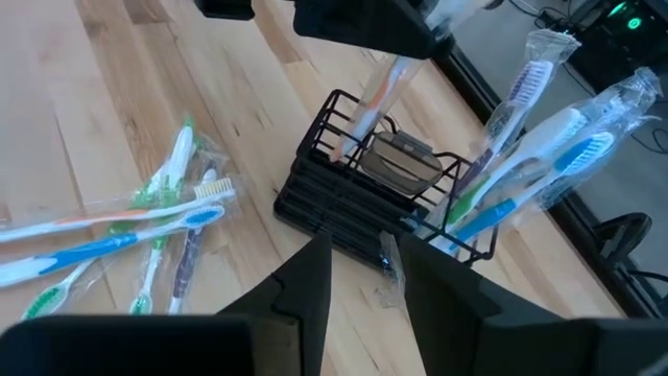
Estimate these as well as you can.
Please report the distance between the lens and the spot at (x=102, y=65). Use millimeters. I'd say 323 mm.
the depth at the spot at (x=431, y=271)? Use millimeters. Roughly 78 mm from the viewpoint.
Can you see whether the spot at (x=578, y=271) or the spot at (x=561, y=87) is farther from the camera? The spot at (x=561, y=87) is further.
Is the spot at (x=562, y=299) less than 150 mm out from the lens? no
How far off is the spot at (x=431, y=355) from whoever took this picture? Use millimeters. Its depth is about 80 mm.
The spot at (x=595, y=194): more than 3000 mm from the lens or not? no
